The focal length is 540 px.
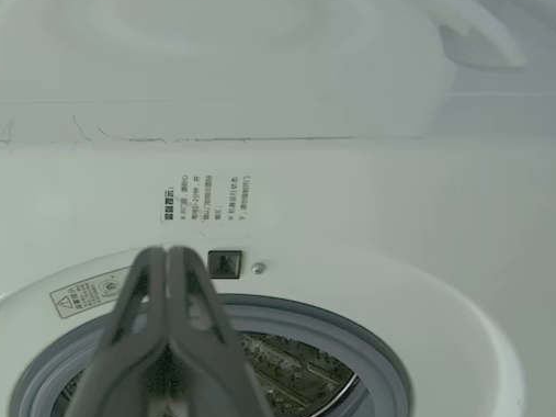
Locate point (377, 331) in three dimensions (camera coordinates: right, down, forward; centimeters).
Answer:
(7.2, 9.1, 41.8)

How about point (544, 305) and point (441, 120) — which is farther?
point (544, 305)

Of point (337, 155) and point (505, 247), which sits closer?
point (337, 155)

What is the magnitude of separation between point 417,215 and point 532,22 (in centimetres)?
26.7

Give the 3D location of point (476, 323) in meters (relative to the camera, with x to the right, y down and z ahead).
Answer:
(0.140, 0.083, 0.422)

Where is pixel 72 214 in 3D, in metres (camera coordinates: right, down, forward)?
(-0.114, 0.003, 0.287)

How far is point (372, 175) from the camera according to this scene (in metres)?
0.309

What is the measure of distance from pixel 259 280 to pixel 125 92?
15.1cm

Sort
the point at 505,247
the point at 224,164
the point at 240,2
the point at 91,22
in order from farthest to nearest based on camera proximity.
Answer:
1. the point at 240,2
2. the point at 91,22
3. the point at 505,247
4. the point at 224,164

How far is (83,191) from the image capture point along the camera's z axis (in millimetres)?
280

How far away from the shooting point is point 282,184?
0.301m

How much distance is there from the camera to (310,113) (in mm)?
314

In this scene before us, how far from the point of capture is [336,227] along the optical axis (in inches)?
12.78

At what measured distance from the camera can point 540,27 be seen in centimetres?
48.4

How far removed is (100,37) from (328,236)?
0.785 ft

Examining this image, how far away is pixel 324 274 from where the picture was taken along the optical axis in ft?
1.227

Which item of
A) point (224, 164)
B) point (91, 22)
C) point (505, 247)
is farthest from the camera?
point (91, 22)

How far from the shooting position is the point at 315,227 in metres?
0.322

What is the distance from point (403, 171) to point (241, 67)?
13.1 centimetres

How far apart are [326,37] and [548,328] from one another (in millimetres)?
261

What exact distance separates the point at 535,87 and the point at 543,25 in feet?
0.523

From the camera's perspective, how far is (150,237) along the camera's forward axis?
1.000 feet

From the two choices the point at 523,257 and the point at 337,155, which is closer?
the point at 337,155
